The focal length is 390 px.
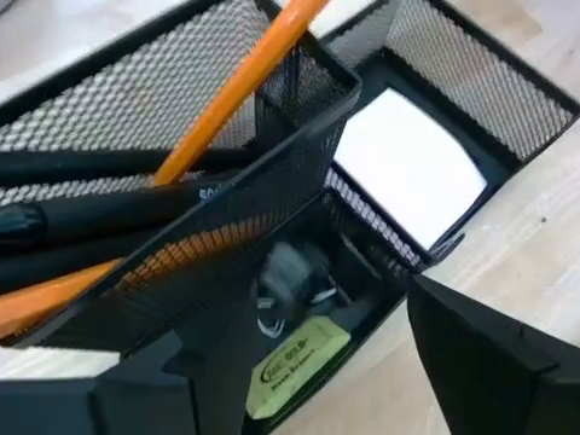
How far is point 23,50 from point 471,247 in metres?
0.270

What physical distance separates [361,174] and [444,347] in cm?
13.3

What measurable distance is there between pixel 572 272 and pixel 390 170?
0.342 feet

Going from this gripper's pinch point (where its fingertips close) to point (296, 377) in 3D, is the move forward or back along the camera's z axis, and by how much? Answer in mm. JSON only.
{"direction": "forward", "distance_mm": 45}

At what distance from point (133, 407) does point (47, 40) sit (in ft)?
0.836

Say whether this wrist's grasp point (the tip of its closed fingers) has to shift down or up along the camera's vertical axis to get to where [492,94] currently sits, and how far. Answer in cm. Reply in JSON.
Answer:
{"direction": "up", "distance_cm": 8.7}

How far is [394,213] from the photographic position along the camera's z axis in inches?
7.85

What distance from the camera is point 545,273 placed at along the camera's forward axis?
19.3cm

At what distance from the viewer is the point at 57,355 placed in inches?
6.63

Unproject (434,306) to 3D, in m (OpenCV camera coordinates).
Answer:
(0.033, 0.020, 0.088)

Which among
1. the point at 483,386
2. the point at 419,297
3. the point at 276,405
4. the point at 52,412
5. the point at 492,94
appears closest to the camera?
the point at 52,412

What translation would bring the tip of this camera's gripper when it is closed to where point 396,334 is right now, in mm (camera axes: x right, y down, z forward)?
(38, 34, 70)

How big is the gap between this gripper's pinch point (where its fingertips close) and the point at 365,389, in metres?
0.085

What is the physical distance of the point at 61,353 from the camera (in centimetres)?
16.9

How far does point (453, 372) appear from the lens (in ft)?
0.264

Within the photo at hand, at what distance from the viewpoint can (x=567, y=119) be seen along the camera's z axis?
190 millimetres

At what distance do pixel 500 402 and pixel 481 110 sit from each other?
0.640 feet

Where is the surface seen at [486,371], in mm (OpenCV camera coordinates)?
(35, 27, 69)

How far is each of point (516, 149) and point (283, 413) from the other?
7.21 inches

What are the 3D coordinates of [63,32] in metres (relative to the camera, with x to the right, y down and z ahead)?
(-0.133, -0.109, 0.230)

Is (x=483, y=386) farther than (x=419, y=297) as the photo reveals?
No

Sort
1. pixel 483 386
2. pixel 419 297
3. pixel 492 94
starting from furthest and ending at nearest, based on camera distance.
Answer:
1. pixel 492 94
2. pixel 419 297
3. pixel 483 386

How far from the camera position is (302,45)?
0.392ft

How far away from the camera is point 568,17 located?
25.7cm

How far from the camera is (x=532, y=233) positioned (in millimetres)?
201

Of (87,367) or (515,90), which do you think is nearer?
(87,367)

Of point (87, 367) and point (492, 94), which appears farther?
point (492, 94)
